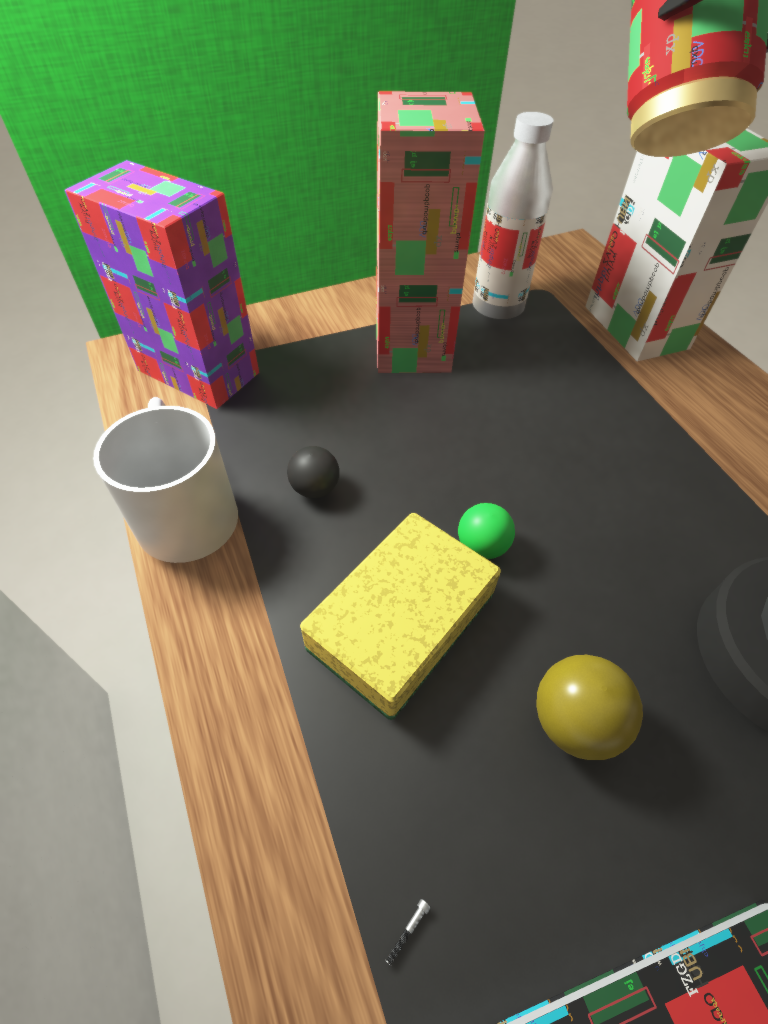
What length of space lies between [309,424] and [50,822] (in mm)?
599

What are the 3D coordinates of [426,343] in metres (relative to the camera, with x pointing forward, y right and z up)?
(0.516, 0.038, 0.151)

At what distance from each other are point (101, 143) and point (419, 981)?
81.3 centimetres

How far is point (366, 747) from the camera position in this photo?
13.35 inches

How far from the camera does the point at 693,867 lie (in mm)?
305

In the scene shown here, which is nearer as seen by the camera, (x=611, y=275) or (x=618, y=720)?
(x=618, y=720)

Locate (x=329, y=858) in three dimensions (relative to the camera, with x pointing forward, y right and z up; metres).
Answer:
(0.306, -0.029, -0.184)

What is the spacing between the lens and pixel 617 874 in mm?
303

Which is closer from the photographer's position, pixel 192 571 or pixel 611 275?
pixel 192 571

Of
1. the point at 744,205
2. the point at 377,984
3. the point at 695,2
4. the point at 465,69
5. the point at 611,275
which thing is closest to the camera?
the point at 377,984

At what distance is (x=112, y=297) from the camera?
1.552 feet

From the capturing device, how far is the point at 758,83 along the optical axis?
13.18 inches

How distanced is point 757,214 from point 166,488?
0.502 meters

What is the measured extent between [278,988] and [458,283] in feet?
1.542

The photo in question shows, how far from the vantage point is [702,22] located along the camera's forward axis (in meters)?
0.317

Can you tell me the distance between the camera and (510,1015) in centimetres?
26.8

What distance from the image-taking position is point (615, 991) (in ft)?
0.818

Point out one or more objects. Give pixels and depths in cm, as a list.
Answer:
- box (423, 224): 43.1 cm
- bottle (515, 220): 51.6 cm
